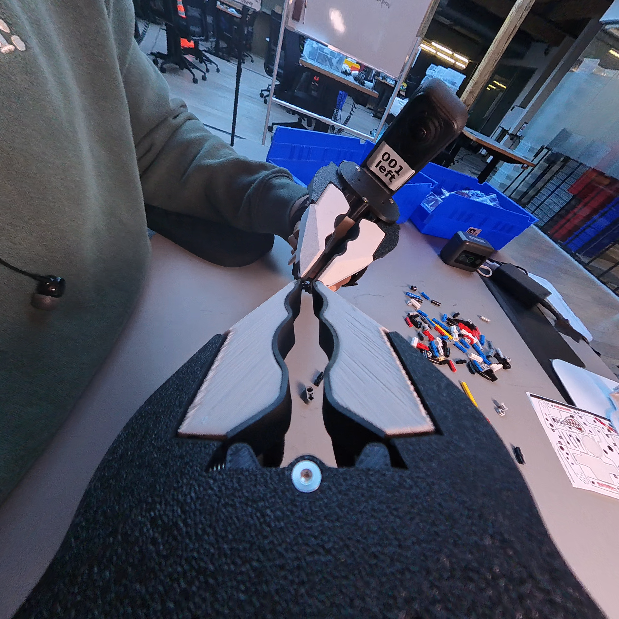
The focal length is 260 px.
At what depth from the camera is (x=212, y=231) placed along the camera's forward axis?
33.4 cm

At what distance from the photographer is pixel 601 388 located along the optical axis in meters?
0.397

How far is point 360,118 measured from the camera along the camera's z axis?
4366 mm

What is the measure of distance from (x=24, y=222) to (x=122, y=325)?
10.1cm

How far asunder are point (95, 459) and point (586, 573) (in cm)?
38.7

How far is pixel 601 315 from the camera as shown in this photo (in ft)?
8.192

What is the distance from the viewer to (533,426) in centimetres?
30.5

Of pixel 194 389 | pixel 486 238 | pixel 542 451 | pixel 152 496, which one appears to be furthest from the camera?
pixel 486 238

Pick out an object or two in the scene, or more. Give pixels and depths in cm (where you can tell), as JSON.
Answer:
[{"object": "instruction sheet", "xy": [576, 445], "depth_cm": 30.3}, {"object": "yellow axle", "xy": [469, 393]}]

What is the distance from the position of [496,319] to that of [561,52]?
755.6 centimetres

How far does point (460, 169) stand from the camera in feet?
14.849

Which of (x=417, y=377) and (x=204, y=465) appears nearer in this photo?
(x=204, y=465)

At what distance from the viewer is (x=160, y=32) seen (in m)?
4.167

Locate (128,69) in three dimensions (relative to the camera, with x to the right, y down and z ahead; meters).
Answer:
(-0.173, -0.230, 0.248)

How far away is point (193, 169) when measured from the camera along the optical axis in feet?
1.004

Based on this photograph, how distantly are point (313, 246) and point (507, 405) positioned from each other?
31.9 cm

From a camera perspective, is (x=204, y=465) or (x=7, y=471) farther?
(x=7, y=471)

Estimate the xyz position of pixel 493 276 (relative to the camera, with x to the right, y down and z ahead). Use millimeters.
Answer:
(396, -71, 559)
